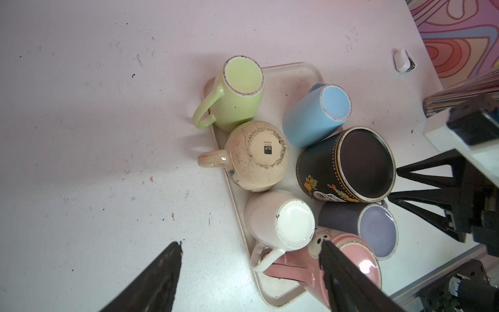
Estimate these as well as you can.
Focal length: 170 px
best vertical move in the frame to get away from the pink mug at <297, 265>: up
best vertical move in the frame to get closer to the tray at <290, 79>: up
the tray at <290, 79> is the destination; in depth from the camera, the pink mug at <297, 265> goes farther
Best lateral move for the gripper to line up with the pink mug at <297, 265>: right.
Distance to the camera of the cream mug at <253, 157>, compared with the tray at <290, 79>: closer.
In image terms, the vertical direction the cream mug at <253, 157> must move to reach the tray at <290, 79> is up.
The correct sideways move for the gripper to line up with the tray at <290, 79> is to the right.
